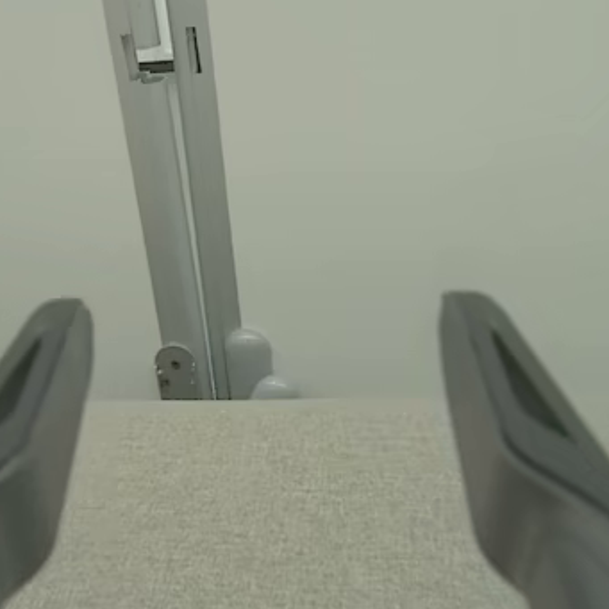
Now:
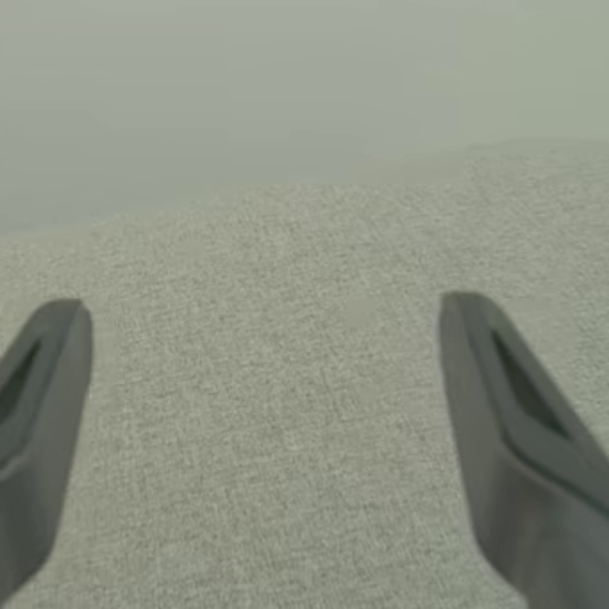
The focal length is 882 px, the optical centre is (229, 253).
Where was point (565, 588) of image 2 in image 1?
on the gripper
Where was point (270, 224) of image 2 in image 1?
out of view
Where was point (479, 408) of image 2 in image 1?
on the gripper
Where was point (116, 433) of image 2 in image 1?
out of view
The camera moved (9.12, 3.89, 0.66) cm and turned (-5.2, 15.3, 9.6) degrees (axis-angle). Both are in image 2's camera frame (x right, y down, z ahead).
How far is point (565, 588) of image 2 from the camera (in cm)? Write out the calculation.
In image 1: it moves with the camera, so can't triangulate
Estimated depth ≈ 7.3 cm
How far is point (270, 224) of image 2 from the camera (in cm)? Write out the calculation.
In image 1: out of view, so can't triangulate
Estimated depth ≈ 39.8 cm
